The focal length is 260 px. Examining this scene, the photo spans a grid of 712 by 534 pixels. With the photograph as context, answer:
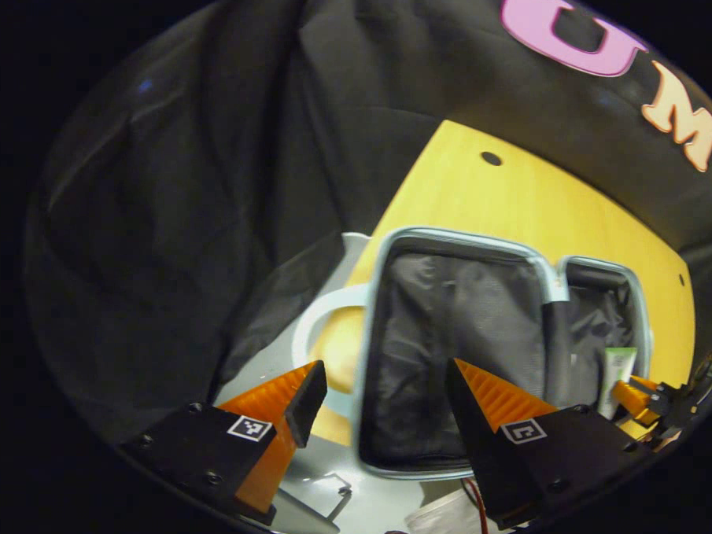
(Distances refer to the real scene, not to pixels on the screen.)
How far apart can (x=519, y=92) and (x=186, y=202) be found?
0.733 meters

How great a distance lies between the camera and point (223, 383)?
2.722 feet

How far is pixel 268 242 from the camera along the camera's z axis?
0.740m

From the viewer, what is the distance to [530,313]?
24.2cm

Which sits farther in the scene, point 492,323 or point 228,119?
point 228,119

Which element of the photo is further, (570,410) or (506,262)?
(506,262)

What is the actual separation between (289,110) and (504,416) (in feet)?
2.304

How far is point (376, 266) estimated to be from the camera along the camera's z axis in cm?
26.3

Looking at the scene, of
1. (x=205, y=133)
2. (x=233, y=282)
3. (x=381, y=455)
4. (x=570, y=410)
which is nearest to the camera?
(x=570, y=410)

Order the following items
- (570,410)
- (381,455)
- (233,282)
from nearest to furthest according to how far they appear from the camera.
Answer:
(570,410) < (381,455) < (233,282)

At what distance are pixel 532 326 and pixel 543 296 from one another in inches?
1.79

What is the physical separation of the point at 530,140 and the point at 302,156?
61.6cm

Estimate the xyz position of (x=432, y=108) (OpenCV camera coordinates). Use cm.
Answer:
(17.6, -45.5, 49.6)

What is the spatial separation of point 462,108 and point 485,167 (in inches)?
7.94

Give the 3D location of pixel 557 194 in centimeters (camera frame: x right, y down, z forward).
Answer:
(45.0, -19.0, 41.4)

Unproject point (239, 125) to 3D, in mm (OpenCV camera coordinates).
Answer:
(-247, -316, 392)

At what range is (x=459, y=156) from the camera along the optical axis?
45.9cm

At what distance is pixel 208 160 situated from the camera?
384mm

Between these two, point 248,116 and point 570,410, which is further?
point 248,116

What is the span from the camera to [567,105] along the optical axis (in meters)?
0.280

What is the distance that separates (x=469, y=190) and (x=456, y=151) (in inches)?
5.70

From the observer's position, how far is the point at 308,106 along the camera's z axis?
54.0cm

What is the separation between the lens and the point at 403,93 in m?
0.479
